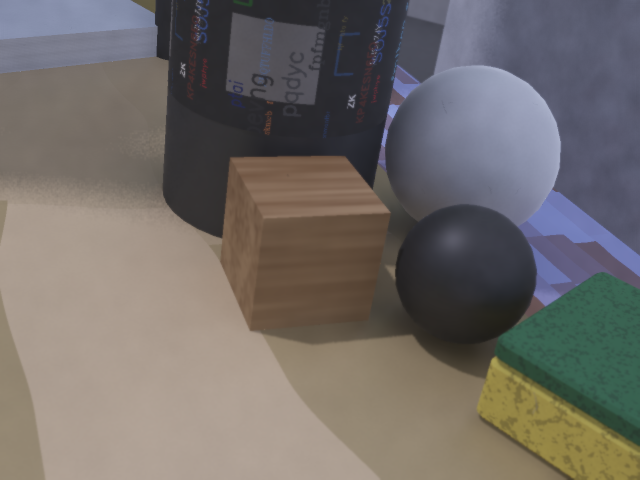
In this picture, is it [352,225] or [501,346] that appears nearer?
[501,346]

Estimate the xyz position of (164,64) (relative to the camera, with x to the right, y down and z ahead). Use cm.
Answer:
(-7.7, -8.7, 41.0)

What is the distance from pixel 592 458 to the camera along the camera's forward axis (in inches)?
7.50

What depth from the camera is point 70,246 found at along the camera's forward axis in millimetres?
256

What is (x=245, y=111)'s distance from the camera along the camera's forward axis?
24.9cm

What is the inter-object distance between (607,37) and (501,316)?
1.765ft

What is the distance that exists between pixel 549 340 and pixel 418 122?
0.306ft

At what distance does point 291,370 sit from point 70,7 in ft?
0.911

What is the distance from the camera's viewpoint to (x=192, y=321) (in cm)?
23.1

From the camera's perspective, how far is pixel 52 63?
0.384 meters

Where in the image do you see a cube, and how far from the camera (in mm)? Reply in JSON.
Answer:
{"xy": [301, 240], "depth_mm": 221}

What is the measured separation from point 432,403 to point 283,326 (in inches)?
1.88

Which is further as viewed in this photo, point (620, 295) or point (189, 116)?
point (189, 116)

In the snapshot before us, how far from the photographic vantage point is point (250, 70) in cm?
24.2

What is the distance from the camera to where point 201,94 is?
25.4 cm

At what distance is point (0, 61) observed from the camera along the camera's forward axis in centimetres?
36.7

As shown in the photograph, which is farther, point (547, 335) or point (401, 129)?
point (401, 129)

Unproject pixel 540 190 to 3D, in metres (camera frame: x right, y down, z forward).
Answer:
(0.072, -0.016, 0.269)
